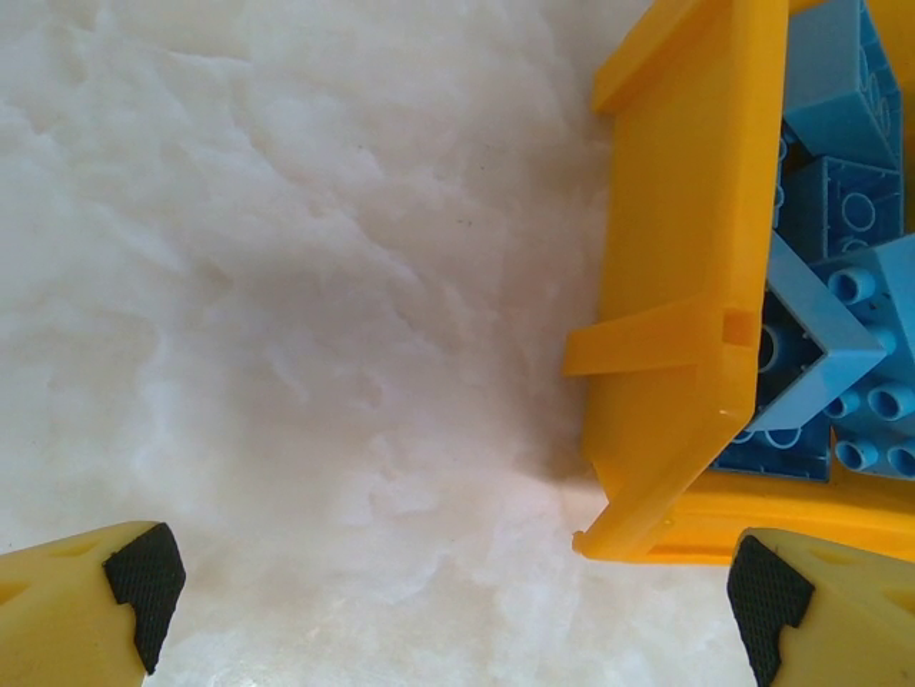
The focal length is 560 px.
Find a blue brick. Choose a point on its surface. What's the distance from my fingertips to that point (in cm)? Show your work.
Where the fingertips would meet: pixel (452, 553), depth ≈ 9.4 cm
Blue brick: pixel (844, 206), depth ≈ 18.3 cm
Forward = object depth − fingertip depth = 18.3 − 9.4 = 8.9 cm
Right of the fingertips ≈ 12.9 cm
Down from the fingertips ≈ -8.1 cm
Distance = √(forward² + right² + down²) = √(8.9² + 12.9² + (-8.1)²) = 17.6 cm
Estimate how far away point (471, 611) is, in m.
0.168
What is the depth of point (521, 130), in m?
0.188
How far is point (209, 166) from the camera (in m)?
0.165
